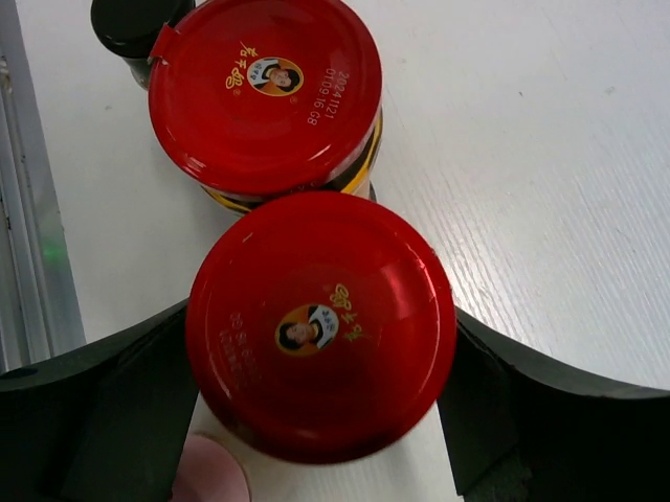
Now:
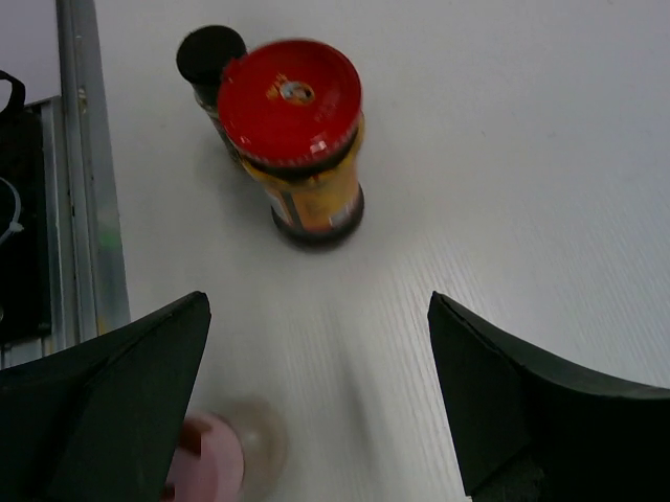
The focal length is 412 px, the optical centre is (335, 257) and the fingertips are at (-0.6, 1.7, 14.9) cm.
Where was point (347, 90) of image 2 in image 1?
[356, 64]
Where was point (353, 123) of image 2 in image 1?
[371, 124]
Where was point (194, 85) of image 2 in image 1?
[124, 58]
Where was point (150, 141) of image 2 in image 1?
[94, 131]
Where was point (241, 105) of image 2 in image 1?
[184, 99]
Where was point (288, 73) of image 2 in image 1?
[257, 44]
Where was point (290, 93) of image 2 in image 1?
[264, 79]
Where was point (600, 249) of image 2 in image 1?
out of view
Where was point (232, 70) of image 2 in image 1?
[167, 44]
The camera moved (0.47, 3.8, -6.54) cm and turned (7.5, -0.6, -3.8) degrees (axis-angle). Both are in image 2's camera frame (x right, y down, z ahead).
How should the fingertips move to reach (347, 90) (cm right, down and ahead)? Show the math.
In image 1: (356, 64)
Lens distortion: small
Corrected for the turn = (356, 64) rotated by (-7.5, 0.6, 3.8) degrees = (370, 128)
Disparity in y = 128 - 90 = 38 px
Pixels from centre = 128 - 257 = -129 px
Depth = (focal length * move down - pixels from centre * move ahead) / disparity = (412 * 3.8 - (-129) * (-6.54)) / 38 = (1565.6 - 843.66) / 38 = 721.94 / 38 = 19.0 cm
Right of the camera = (x - centre x) * depth / focal length = (347 - 335) * 19.0 / 412 = 0.6 cm
Down from the camera = (y - centre y) * depth / focal length = (90 - 257) * 19.0 / 412 = -7.7 cm
From the fingertips = (right, down, depth) - fingertips = (0.6, -7.7, 19.0) - (-0.6, 1.7, 14.9) = (1.2, -9.4, 4.1) cm
If I closed now, would that point be between the fingertips? no
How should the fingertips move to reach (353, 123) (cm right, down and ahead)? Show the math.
In image 1: (371, 124)
Lens distortion: small
Corrected for the turn = (371, 124) rotated by (-7.5, 0.6, 3.8) degrees = (381, 184)
Disparity in y = 184 - 123 = 61 px
Pixels from centre = 184 - 257 = -73 px
Depth = (focal length * move down - pixels from centre * move ahead) / disparity = (412 * 3.8 - (-73) * (-6.54)) / 61 = (1565.6 - 477.42) / 61 = 1088.18 / 61 = 17.8 cm
Right of the camera = (x - centre x) * depth / focal length = (353 - 335) * 17.8 / 412 = 0.8 cm
Down from the camera = (y - centre y) * depth / focal length = (123 - 257) * 17.8 / 412 = -5.8 cm
From the fingertips = (right, down, depth) - fingertips = (0.8, -5.8, 17.8) - (-0.6, 1.7, 14.9) = (1.4, -7.5, 2.9) cm
If I closed now, would that point be between the fingertips? no
